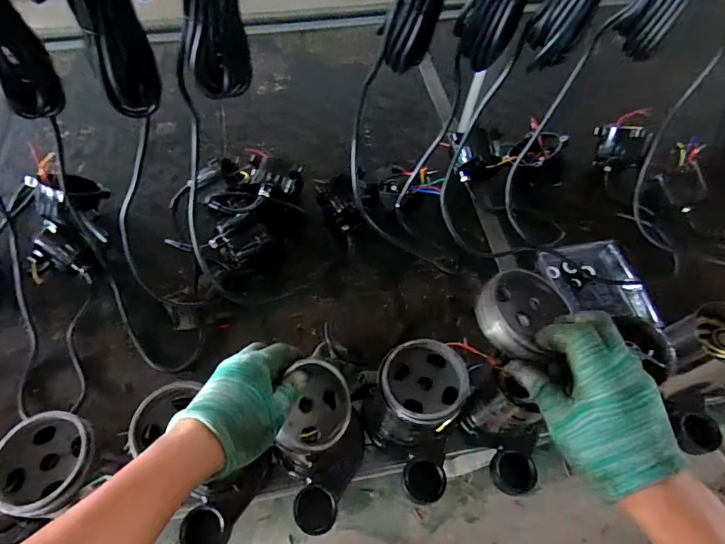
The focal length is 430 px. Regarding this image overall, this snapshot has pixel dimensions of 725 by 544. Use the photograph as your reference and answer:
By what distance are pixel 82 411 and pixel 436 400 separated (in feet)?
1.64

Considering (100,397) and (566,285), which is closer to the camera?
(100,397)

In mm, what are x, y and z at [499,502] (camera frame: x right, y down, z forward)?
(386, 648, 1224)

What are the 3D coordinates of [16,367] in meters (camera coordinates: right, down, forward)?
(-0.519, 0.144, 0.653)

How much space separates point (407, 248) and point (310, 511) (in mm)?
416

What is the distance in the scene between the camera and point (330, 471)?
0.56m

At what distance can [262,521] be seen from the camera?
1223 millimetres

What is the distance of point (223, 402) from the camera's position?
34.9cm

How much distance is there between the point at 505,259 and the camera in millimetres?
744

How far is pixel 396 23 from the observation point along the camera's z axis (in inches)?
17.93

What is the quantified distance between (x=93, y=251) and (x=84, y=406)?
0.23 metres

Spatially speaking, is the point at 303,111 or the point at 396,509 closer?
the point at 303,111

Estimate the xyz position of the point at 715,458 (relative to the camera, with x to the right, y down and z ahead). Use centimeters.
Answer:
(110.1, 58.0, 135.4)

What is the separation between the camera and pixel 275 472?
590 mm

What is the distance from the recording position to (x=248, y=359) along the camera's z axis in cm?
38.6

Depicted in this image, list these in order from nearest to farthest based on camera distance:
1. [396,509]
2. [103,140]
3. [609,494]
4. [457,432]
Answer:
[609,494] < [457,432] < [103,140] < [396,509]

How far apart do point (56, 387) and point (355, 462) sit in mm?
444

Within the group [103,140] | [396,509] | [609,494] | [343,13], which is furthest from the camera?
[396,509]

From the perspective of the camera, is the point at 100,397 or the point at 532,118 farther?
the point at 532,118

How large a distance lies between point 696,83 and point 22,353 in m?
1.09

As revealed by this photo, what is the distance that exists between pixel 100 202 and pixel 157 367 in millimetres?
332

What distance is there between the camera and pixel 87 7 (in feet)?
1.22

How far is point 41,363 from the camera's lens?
64.4 centimetres
